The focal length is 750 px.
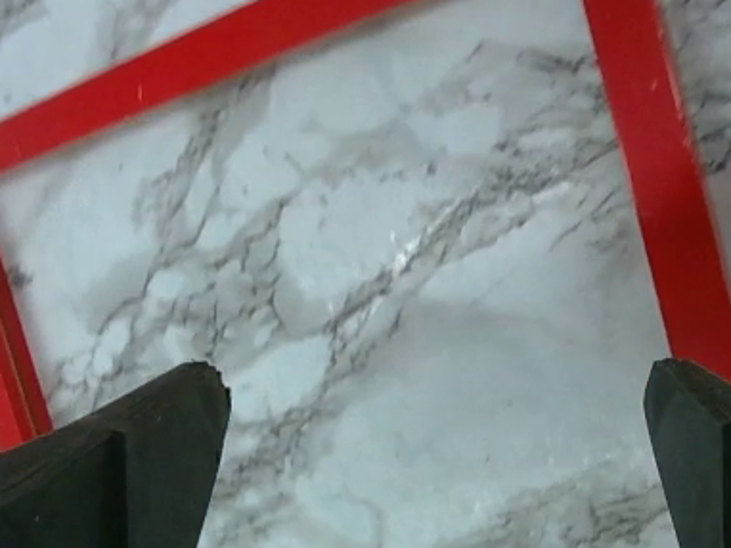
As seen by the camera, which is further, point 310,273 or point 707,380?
point 310,273

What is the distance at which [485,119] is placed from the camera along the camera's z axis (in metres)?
0.25

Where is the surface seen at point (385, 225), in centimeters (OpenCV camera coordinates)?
(0.8, -1.8, 27.6)

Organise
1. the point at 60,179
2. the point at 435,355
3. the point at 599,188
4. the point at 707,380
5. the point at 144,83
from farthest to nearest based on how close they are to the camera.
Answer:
the point at 60,179
the point at 144,83
the point at 435,355
the point at 599,188
the point at 707,380

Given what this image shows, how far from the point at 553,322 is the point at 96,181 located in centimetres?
21.0

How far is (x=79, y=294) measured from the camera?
0.36m

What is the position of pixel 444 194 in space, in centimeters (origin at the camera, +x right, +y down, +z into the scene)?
(2.8, -2.8, 26.3)

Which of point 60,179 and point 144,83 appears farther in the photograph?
point 60,179

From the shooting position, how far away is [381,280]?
0.921ft

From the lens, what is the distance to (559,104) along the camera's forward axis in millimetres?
238

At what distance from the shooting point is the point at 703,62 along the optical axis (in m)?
0.21

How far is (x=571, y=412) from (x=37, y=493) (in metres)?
0.20

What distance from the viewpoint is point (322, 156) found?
0.28 metres

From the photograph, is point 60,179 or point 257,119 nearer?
point 257,119

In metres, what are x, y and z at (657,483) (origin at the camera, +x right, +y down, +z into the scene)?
(0.098, 0.071, 0.242)

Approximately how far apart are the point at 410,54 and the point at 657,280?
11.5 centimetres

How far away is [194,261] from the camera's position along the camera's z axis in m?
0.32

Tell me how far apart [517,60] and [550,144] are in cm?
3.0

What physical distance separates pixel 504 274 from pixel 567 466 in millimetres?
71

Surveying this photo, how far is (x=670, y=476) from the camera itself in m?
0.13

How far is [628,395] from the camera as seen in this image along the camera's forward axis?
24.2 centimetres

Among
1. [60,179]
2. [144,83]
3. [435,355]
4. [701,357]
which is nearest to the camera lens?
[701,357]

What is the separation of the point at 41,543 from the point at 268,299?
0.719 ft
